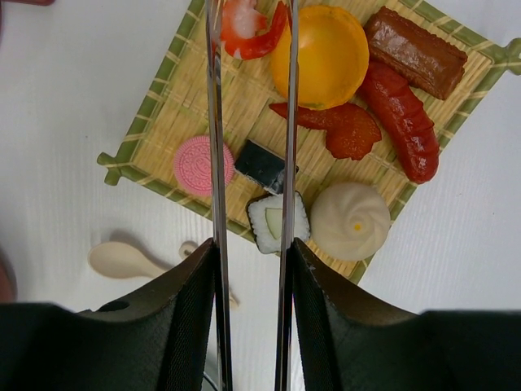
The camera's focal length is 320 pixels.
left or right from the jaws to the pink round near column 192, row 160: Left.
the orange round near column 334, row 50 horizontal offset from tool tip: 0.05 m to the right.
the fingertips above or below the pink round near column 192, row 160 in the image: Below.
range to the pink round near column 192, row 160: 0.23 m.
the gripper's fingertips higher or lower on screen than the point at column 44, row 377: Higher.
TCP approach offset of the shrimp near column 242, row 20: 0.14 m.
